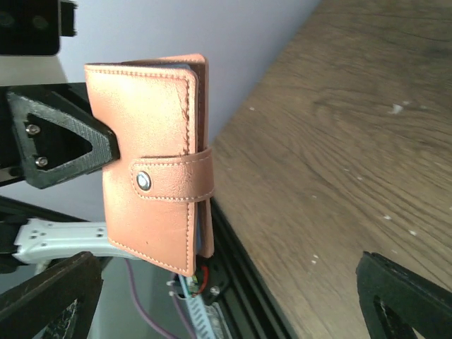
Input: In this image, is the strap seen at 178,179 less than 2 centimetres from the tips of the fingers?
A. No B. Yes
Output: A
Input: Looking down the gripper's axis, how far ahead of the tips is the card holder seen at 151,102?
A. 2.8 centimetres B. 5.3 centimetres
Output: B
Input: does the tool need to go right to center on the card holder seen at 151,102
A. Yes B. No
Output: B
